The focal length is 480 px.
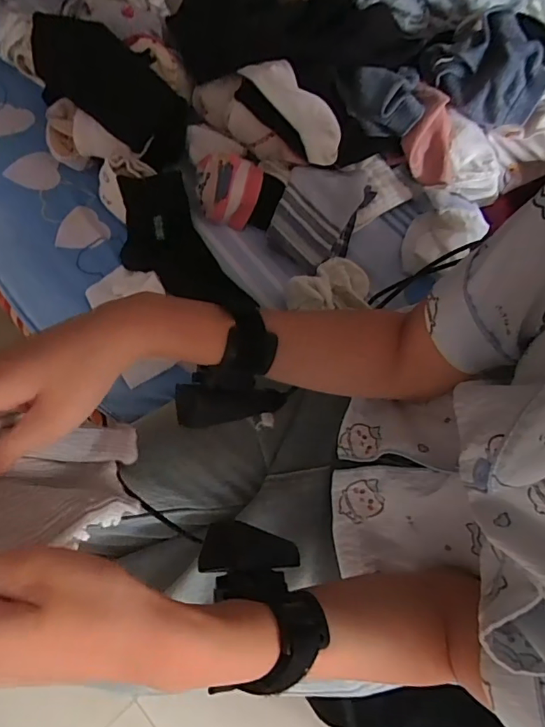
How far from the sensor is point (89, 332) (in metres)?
0.276

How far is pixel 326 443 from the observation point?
412 mm

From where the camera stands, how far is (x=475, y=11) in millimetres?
611

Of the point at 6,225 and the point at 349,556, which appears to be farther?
the point at 6,225

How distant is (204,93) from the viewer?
561 millimetres

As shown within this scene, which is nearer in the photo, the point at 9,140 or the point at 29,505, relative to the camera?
the point at 29,505

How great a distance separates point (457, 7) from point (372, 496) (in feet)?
2.039

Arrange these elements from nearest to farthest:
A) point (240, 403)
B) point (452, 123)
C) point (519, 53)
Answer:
point (240, 403) < point (519, 53) < point (452, 123)

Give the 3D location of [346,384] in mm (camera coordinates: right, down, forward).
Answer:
(57, 16, 368)

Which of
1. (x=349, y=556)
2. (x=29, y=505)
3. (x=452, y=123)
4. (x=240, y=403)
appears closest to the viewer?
(x=29, y=505)

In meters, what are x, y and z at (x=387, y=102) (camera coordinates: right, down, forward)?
(0.129, -0.294, 0.538)

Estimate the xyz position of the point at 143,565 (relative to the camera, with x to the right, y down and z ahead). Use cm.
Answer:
(-12.4, 19.4, 45.9)

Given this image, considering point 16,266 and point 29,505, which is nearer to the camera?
point 29,505

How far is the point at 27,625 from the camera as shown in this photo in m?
0.202

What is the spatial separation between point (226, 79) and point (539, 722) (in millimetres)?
609

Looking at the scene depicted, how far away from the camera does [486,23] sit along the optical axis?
0.551 m

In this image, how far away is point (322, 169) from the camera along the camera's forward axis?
0.551m

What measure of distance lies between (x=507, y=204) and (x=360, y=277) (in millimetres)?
224

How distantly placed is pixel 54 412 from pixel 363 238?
440mm

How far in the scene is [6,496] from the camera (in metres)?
0.280

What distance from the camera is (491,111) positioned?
560mm

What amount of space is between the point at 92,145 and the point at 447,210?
410 millimetres

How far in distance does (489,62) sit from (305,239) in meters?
0.281
